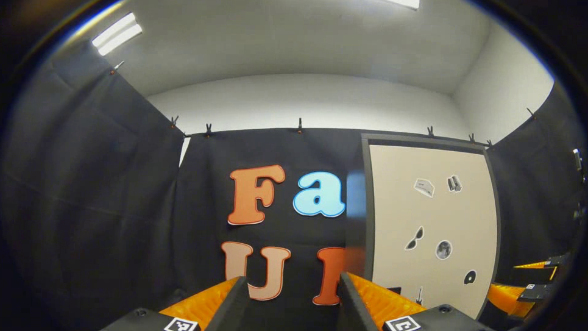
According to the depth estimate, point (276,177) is 90.6 centimeters from the camera.
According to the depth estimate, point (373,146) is 41.1 centimeters from the camera.
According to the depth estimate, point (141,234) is 56.8 centimeters from the camera.
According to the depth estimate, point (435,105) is 162.9 centimeters from the camera.
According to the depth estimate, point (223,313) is 7.4 centimeters from the camera.
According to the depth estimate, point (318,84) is 179.0 centimeters from the camera.
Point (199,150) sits 100.7 centimeters from the camera.
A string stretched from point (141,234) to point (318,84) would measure 194.2 centimeters.
